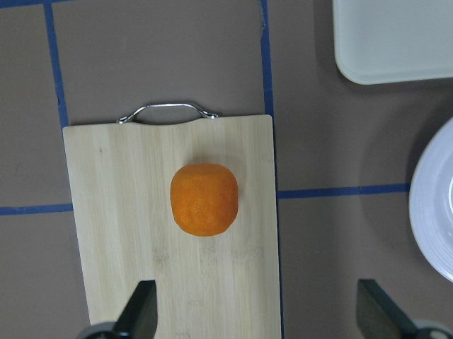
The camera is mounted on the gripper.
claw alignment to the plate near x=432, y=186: Right by 0.203 m / up by 0.019 m
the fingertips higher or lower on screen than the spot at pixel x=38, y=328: Higher
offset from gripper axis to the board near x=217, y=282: Left by 0.027 m / down by 0.105 m
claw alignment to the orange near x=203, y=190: Left by 0.037 m / up by 0.022 m
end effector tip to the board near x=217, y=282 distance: 0.252 m
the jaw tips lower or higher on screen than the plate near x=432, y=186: Lower
